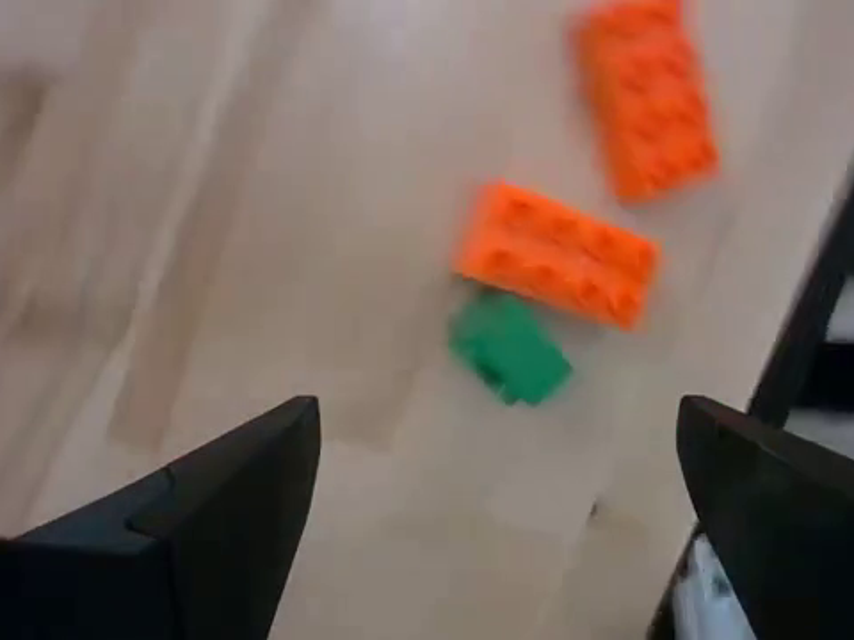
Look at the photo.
Input: Would advancing the gripper 4cm along its pointing direction carry the fingertips beyond the point level with the orange studded brick located at x=541, y=249? Answer yes or no.
Output: no
Input: Is the robot hand farther right than the orange studded brick located at x=541, y=249? Answer yes or no.
Output: no
Input: gripper goes 20cm forward, fingertips short of the green block located at x=502, y=340? Answer yes or no.
Output: no
